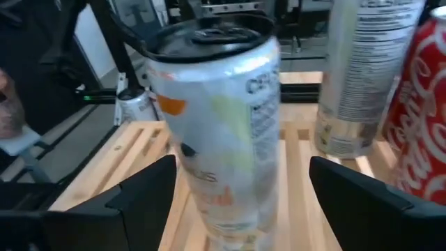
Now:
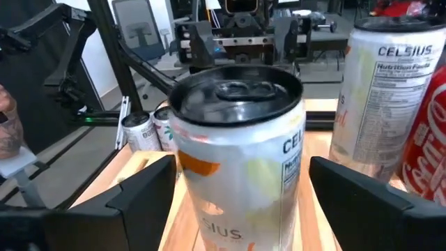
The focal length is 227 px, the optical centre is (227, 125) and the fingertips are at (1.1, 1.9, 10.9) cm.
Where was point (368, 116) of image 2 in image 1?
[350, 73]
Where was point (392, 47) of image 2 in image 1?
out of view
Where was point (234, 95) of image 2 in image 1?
[207, 39]
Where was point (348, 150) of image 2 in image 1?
[333, 109]
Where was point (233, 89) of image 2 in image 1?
[208, 35]
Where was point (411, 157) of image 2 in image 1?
[394, 115]
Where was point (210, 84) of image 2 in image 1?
[187, 32]
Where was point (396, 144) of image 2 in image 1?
[378, 101]
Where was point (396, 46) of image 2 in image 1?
out of view
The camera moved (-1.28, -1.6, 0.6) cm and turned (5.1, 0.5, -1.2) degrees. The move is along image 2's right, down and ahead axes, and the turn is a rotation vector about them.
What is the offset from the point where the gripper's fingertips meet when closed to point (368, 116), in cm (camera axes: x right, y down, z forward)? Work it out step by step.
Same point in image 1: (350, 73)
Lens distortion: small
Corrected for the turn = (350, 73) rotated by (-5.1, -0.5, 1.2) degrees = (346, 97)
Parallax in x = 346 − 368 = -22 px
Pixels from centre = 346 − 227 = 119 px
Depth = (focal length × move right − pixels from centre × move ahead) ÷ parallax = (227 × (-1.28) − 119 × 0.6) ÷ (-22) = (-290.56 − 71.4) ÷ (-22) = -361.96 ÷ (-22) = 16.5 cm
Right of the camera ≈ 10.4 cm
Down from the camera ≈ -0.6 cm
Offset = (right, down, depth) − fingertips = (10.4, -0.6, 16.5) − (1.1, 1.9, 10.9) = (9.3, -2.5, 5.6) cm
Is that point where the fingertips would close? no
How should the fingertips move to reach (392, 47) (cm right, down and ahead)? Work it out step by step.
Same point in image 1: out of view, so can't triangulate
Depth ≈ 14.3 cm
Right of the camera ≈ 10.6 cm
Down from the camera ≈ -5.0 cm
Offset = (right, down, depth) − fingertips = (10.6, -5.0, 14.3) − (1.1, 1.9, 10.9) = (9.5, -6.9, 3.4) cm
Is that point where the fingertips would close? no
